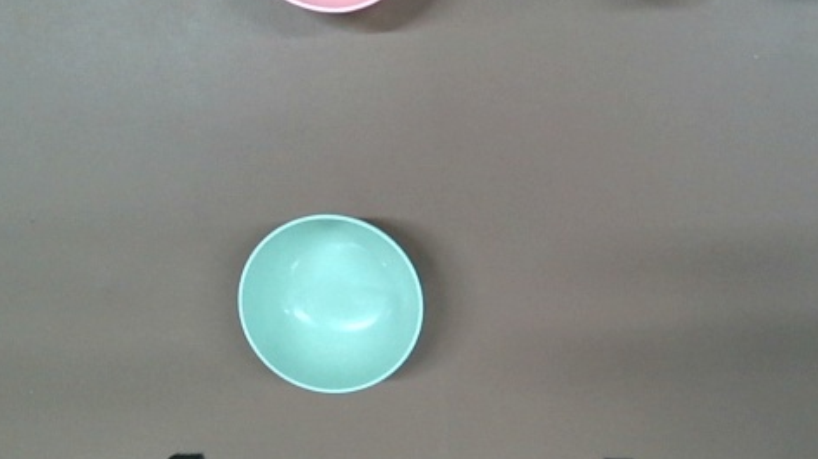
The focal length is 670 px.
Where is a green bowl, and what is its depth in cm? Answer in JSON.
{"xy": [330, 288], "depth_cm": 53.7}
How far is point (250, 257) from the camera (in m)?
0.49
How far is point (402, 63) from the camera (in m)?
0.51
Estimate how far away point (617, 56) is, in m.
0.50
